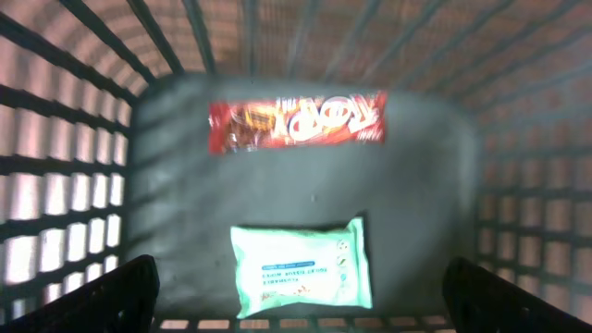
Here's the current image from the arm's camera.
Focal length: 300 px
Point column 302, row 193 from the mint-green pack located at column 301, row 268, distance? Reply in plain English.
Best guess: 72 mm.

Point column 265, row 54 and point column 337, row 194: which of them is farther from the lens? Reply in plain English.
Point column 337, row 194 is the more distant one.

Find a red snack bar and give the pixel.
column 296, row 125

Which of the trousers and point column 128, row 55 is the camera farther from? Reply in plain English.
I can't find the trousers in this picture.

